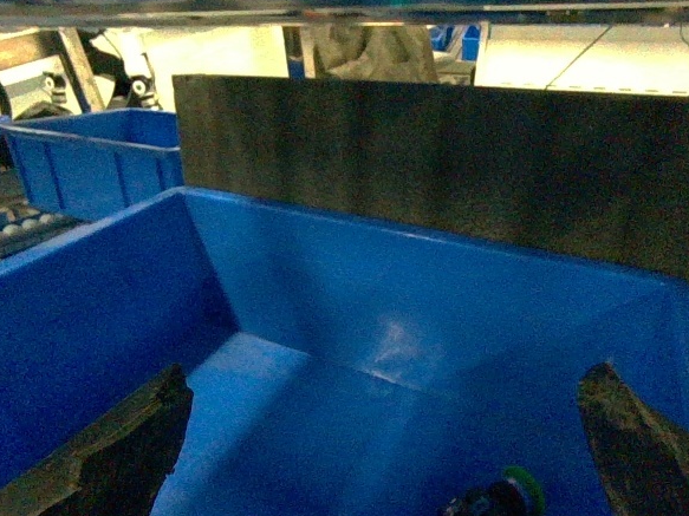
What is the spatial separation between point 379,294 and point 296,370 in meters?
0.128

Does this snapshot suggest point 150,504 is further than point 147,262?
No

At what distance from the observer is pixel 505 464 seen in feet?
1.231

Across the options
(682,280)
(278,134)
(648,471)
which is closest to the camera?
(648,471)

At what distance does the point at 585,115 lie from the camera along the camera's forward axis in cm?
32.0

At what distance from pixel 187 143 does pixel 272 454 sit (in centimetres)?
31.7

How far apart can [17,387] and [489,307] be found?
38.5 cm

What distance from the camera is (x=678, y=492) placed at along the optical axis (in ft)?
0.247

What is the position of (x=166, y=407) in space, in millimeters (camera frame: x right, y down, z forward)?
(-35, 30, 92)

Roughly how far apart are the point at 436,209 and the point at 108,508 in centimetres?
34.7

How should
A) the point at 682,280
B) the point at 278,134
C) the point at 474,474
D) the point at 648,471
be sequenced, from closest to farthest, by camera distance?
the point at 648,471, the point at 682,280, the point at 474,474, the point at 278,134

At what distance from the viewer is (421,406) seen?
1.424 ft

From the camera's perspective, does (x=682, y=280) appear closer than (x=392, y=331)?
Yes

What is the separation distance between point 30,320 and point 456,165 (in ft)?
1.179

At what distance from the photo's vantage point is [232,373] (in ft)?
1.579

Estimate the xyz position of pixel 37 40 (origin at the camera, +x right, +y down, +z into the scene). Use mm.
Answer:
(-677, -479, 1056)

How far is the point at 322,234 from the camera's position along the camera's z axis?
17.03 inches

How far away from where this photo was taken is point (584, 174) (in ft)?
1.089

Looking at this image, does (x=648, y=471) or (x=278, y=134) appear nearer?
(x=648, y=471)

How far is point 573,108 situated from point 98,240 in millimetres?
393

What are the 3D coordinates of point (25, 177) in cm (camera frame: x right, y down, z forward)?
(-61.9, -15.6, 91.9)

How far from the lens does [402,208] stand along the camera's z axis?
0.405 meters

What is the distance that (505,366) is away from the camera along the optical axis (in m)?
0.398
